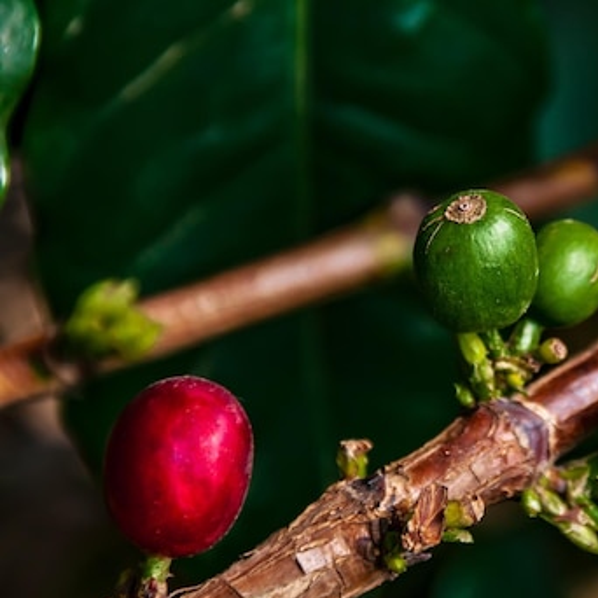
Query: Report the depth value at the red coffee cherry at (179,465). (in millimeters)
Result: 159
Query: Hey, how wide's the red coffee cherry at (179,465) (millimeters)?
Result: 12
